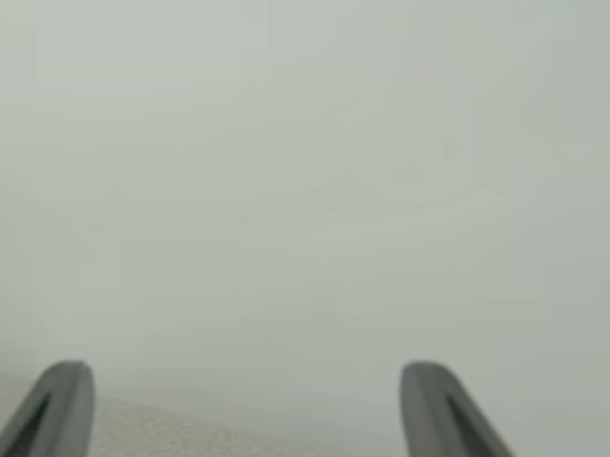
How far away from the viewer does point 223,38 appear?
21.11 inches

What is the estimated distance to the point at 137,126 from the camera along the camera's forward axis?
57.1cm

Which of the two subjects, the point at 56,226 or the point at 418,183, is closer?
the point at 418,183

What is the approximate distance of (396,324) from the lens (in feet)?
1.75

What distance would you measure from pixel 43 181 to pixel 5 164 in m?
0.04

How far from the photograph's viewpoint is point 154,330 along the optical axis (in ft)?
1.98

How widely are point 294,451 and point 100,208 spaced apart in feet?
0.98

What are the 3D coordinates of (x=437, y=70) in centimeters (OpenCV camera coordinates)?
(7.9, -9.4, 49.3)

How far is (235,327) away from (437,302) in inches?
6.00

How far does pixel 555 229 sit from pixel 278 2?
0.23 m

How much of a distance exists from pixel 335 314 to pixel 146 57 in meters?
0.23

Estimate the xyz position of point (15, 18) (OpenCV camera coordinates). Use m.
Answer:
(-0.219, -0.158, 0.589)

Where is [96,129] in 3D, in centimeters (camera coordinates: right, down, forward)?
(-15.8, -7.4, 58.4)

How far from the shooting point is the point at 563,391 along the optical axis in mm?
504

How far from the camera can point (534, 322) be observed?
501 mm

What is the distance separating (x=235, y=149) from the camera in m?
0.55

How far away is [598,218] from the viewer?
47.8cm

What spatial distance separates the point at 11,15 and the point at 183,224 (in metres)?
0.20

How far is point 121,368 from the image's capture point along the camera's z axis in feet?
2.03
